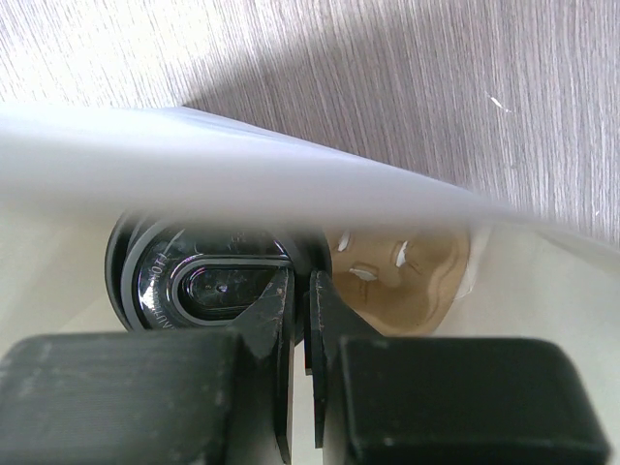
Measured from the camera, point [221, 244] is 148mm away.
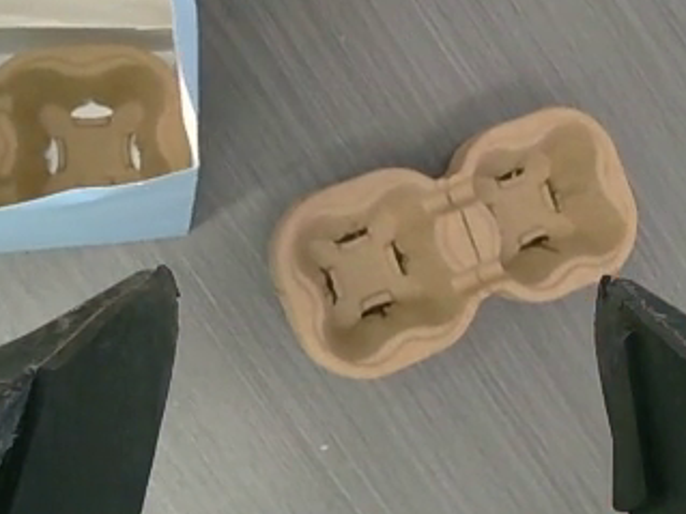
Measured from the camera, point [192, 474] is 501mm away.
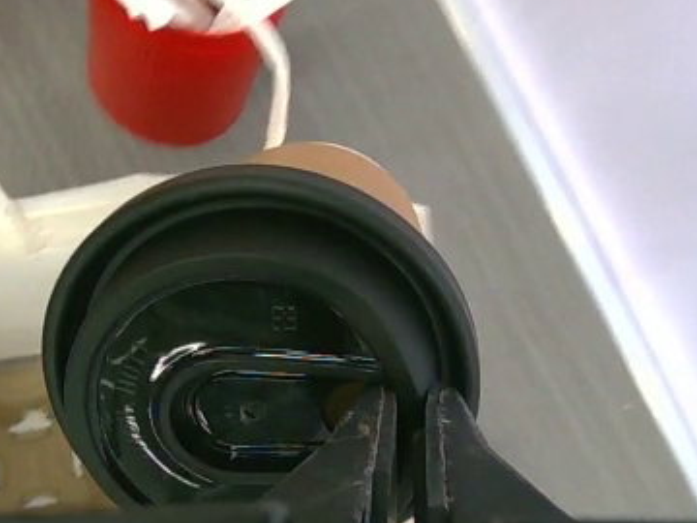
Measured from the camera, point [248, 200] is 142mm away.
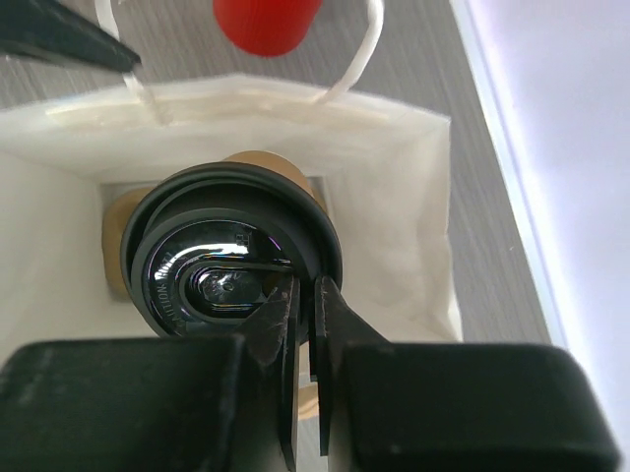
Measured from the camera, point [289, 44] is 406mm away.
